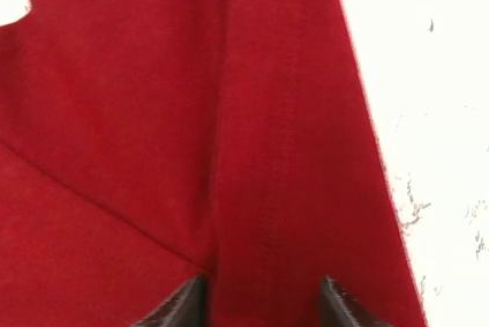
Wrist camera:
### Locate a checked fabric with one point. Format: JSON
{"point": null}

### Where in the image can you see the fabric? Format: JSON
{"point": [263, 296]}

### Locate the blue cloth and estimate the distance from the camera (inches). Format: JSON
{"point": null, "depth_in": null}

